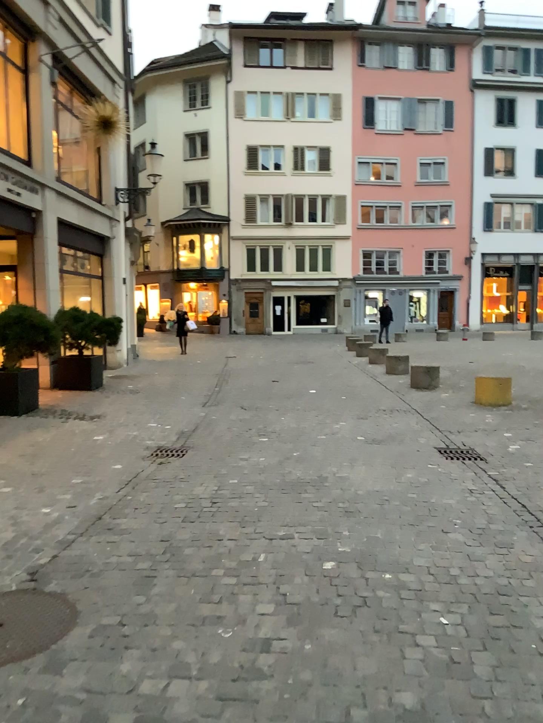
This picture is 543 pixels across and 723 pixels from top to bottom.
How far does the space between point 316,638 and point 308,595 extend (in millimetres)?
402

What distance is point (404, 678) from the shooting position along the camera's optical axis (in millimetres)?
2268

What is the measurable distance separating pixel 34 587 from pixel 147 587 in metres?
0.62

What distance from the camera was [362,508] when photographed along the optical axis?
432 cm

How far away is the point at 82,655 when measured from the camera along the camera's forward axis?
98.7 inches

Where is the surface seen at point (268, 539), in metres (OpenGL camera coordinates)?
(-0.01, -1.15, -3.75)

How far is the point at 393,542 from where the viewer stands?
3670 mm

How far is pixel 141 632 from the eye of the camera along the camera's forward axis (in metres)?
2.66

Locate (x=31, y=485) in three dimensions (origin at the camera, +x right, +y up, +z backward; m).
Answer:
(-1.97, -1.09, -4.97)

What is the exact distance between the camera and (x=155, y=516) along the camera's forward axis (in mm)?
4250

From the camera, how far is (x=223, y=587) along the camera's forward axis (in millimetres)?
3086

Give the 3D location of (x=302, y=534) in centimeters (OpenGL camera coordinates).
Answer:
(20, -114, -383)

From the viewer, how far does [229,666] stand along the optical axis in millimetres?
2367

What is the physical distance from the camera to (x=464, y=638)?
2551 millimetres
